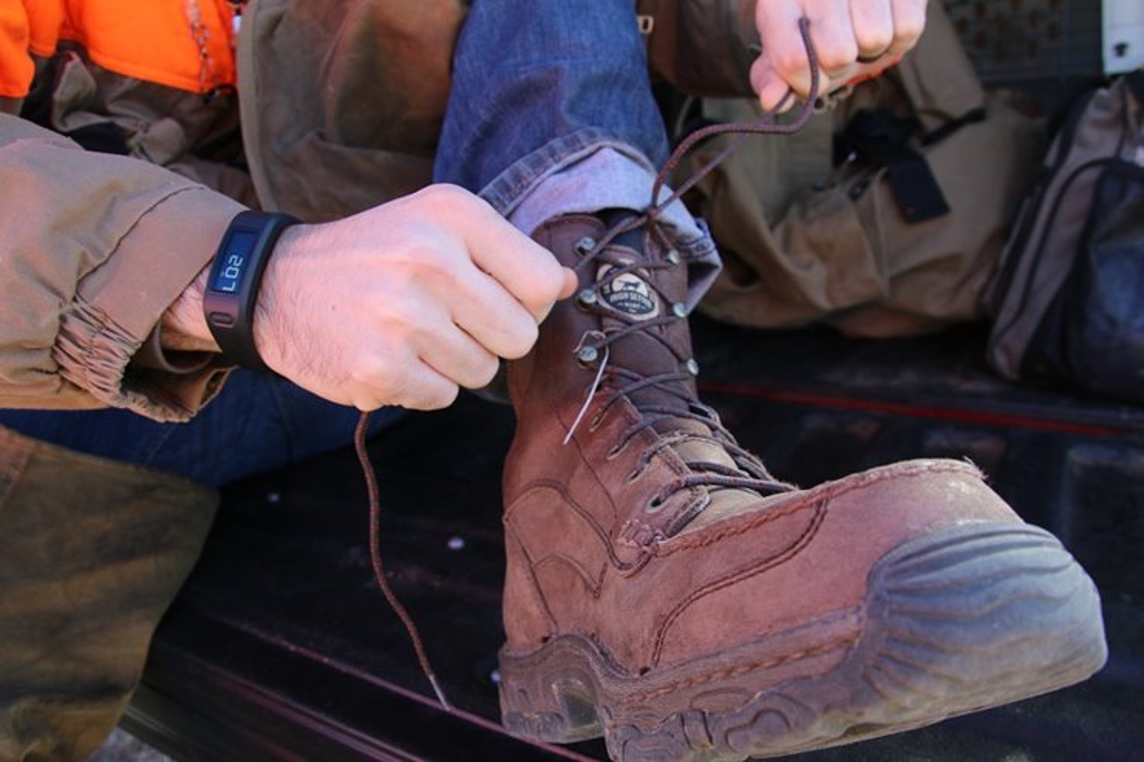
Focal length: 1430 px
The width across the black fitness tracker band located at (240,283) works out to 24 mm.
